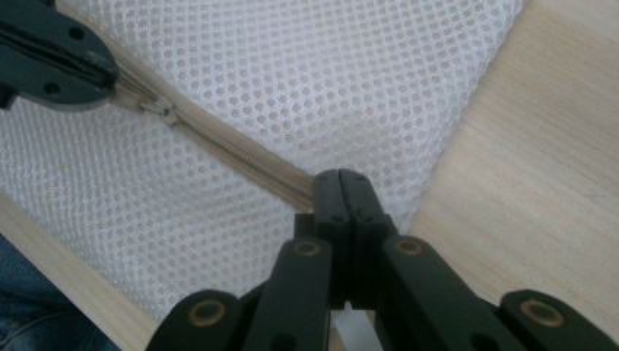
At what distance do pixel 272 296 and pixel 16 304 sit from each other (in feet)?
0.856

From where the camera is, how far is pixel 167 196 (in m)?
0.121

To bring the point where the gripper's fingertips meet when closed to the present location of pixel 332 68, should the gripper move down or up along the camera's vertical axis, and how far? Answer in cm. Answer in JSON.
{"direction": "up", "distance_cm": 4.6}

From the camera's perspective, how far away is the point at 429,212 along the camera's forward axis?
0.111m

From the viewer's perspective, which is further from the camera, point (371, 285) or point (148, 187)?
point (148, 187)

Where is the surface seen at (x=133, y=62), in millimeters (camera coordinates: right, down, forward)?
(-72, -46, 129)

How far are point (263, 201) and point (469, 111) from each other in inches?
3.12

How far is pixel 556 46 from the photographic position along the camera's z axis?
0.356 feet

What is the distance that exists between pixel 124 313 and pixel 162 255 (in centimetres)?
3.1

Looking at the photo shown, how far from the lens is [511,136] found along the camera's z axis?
109mm

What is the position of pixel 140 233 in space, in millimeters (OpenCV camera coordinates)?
(-65, 22, 122)

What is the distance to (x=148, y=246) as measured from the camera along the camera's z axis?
0.121m

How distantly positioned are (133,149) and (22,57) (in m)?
0.049

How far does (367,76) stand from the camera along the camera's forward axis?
4.53 inches

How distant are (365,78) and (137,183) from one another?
0.096 meters

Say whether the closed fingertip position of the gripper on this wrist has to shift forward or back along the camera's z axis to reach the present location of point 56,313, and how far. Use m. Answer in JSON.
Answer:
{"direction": "forward", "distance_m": 0.111}

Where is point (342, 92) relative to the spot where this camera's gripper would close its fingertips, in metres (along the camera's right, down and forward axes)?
(0.003, -0.036, 0.002)

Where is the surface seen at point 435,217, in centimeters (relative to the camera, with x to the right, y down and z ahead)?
(4.4, 1.5, 11.1)

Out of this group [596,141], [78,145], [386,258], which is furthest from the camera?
[78,145]

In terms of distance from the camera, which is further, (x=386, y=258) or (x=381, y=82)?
(x=381, y=82)

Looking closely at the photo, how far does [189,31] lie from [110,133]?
0.052 m

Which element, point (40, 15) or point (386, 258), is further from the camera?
point (40, 15)

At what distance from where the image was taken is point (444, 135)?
10.9 centimetres

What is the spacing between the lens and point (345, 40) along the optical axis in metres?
0.120

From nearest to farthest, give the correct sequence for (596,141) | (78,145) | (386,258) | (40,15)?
(386,258)
(40,15)
(596,141)
(78,145)

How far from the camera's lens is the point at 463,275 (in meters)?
0.108

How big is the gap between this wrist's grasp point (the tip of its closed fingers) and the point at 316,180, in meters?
0.025
